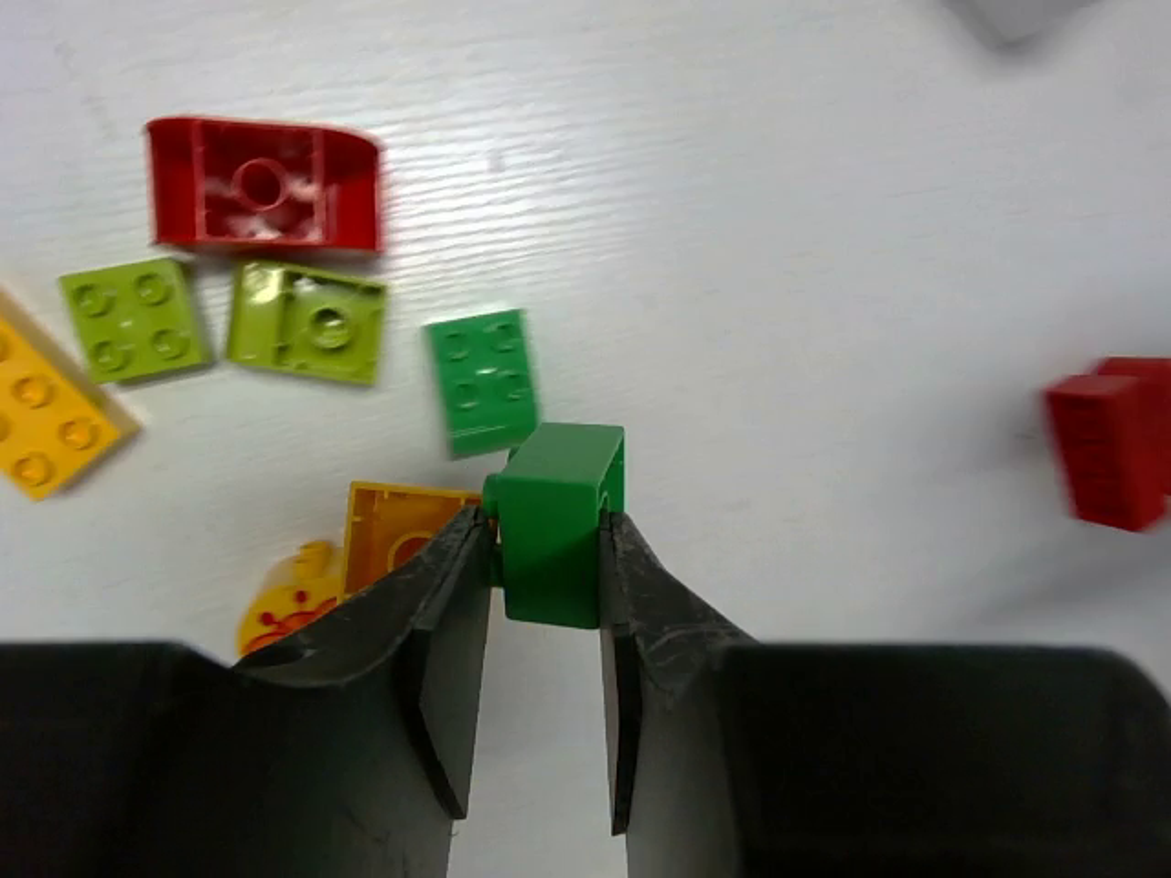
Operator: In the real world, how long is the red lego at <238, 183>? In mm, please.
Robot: 56 millimetres
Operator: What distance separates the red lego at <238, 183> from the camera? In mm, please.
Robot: 168 millimetres
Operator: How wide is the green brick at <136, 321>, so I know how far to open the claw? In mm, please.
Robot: 32 millimetres
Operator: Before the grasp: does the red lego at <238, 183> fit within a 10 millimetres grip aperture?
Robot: no
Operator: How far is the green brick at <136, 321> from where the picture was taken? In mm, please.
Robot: 192 millimetres
